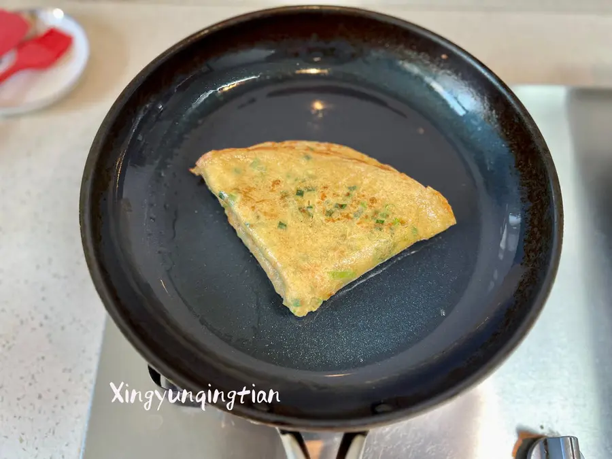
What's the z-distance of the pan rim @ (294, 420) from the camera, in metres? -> 0.34 metres, roughly.
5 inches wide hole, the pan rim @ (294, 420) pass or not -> Nope
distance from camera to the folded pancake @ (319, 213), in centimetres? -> Roughly 40 centimetres.
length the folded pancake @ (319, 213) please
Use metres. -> I'd put the folded pancake @ (319, 213) at 0.17 metres.
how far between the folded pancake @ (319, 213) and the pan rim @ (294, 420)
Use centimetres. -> 13 centimetres or so.
